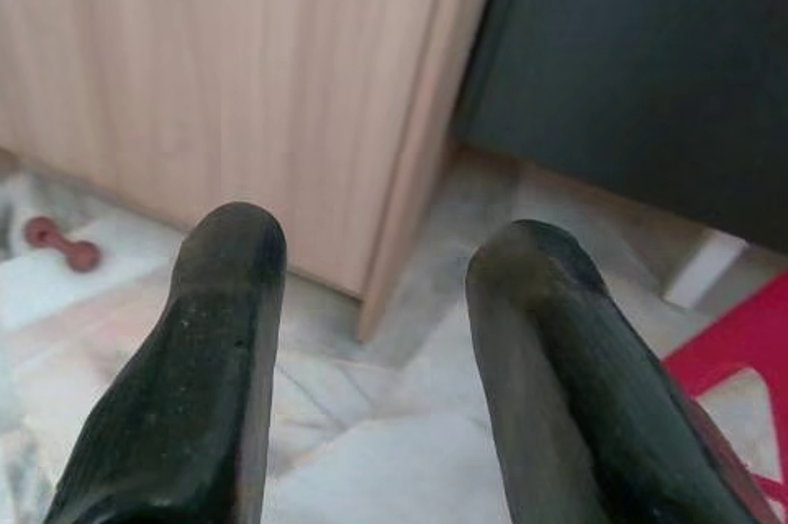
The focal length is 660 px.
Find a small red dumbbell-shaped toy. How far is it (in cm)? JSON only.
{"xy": [40, 230], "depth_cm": 81.2}
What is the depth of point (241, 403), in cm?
6.1
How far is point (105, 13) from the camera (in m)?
0.60
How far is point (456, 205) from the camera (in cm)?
95.4
